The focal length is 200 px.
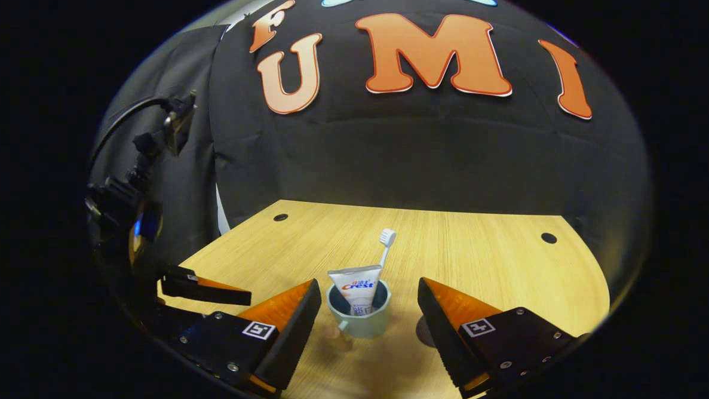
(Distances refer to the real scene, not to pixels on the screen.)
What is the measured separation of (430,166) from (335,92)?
1.227ft

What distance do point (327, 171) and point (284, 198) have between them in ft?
1.081

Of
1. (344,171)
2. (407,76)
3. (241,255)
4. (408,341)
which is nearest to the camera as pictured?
(408,341)

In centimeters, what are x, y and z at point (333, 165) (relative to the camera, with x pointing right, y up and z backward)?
(-7.2, 13.0, -64.2)

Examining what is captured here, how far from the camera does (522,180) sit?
0.377 metres

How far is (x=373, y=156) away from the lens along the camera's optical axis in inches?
22.02

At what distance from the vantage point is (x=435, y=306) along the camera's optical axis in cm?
9.6

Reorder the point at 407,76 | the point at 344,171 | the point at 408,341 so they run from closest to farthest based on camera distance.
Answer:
the point at 408,341, the point at 407,76, the point at 344,171

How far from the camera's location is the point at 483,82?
0.293 metres

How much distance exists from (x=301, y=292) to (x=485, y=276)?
0.351 metres

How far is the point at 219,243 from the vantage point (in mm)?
552

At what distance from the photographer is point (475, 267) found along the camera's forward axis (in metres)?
0.316

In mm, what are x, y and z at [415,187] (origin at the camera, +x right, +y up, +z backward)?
(183, 40, -555)

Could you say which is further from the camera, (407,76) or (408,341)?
(407,76)

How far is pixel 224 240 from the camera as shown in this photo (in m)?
0.577

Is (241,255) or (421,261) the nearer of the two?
(421,261)

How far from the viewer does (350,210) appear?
665 millimetres

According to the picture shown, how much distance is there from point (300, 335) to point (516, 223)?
594mm

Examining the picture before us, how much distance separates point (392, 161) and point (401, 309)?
0.435m

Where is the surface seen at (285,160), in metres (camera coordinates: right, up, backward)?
(-0.280, 0.180, -0.729)

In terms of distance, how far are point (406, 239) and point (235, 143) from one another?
80.8 cm

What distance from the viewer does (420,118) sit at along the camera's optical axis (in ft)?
1.423

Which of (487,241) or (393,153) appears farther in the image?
(393,153)
